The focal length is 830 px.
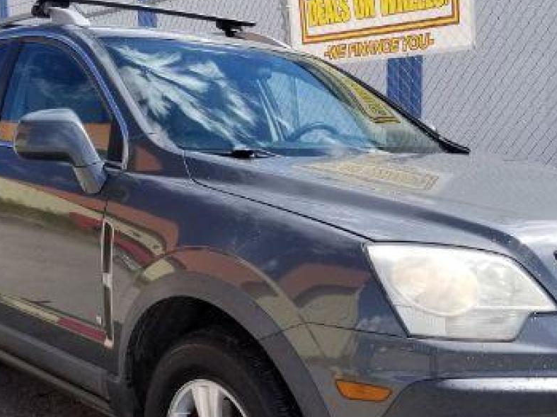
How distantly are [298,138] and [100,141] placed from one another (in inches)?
28.4

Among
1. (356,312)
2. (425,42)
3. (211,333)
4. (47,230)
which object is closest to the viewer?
(356,312)

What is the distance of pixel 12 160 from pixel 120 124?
71cm

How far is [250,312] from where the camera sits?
227 centimetres

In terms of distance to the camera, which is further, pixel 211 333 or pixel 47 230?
pixel 47 230

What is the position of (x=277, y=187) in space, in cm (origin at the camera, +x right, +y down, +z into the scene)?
(0, -6, 248)

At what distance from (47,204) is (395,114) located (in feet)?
5.40

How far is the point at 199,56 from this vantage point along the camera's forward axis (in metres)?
3.38

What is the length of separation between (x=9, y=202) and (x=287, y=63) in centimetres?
133

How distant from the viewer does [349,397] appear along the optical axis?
2.05 metres

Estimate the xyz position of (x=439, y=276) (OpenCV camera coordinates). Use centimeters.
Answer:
(40, 17, 206)

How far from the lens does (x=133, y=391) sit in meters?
2.84

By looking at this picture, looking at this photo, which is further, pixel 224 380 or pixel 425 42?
pixel 425 42

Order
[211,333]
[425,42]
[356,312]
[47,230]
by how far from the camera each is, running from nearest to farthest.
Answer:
1. [356,312]
2. [211,333]
3. [47,230]
4. [425,42]

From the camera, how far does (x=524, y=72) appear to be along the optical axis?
1117 cm

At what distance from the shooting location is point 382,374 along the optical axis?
1997 mm

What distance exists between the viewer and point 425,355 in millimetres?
1972

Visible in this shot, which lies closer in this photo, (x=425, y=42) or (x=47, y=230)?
(x=47, y=230)

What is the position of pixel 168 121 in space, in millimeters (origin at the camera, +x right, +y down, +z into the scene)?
(-382, -300, 2944)

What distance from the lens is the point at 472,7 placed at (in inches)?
244

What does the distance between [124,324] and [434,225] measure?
1.14 metres

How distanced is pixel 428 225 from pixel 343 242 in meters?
0.25

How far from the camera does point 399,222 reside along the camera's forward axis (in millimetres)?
2212
